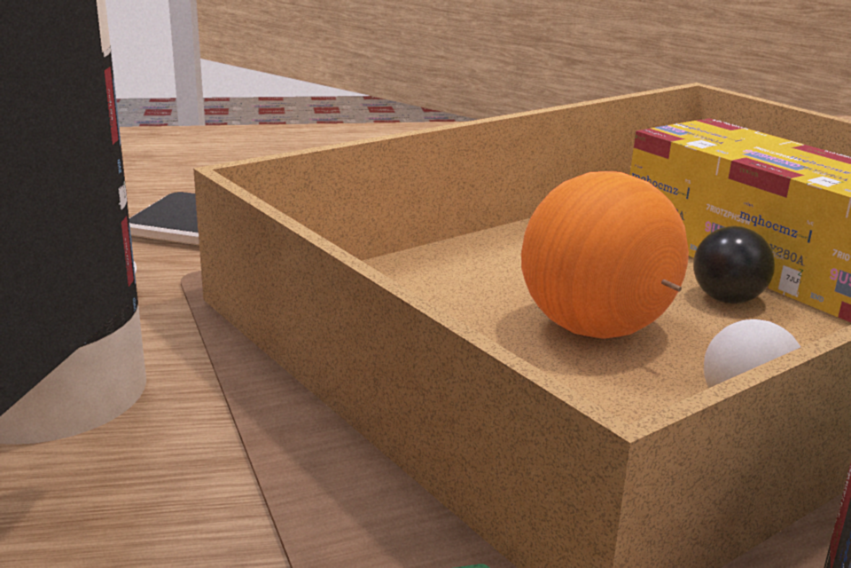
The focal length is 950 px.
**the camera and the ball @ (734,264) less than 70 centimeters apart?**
yep

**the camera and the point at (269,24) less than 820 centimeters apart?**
yep

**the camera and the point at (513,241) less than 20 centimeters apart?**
nope

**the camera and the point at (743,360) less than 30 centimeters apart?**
nope

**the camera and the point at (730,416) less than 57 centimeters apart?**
yep

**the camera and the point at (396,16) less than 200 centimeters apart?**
nope

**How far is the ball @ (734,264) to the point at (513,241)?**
about 14.8 centimeters

